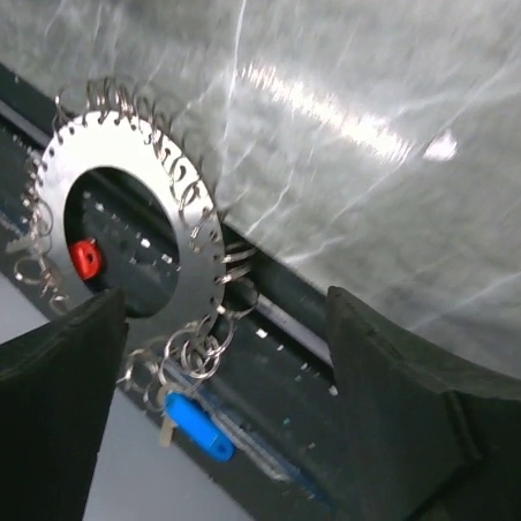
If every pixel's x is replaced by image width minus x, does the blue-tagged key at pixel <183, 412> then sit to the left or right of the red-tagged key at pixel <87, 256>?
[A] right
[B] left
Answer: [B]
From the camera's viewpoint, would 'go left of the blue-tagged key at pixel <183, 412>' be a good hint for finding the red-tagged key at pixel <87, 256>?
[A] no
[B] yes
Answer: [B]
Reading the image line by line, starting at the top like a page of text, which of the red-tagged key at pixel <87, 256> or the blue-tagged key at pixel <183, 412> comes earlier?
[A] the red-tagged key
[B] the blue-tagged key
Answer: [A]
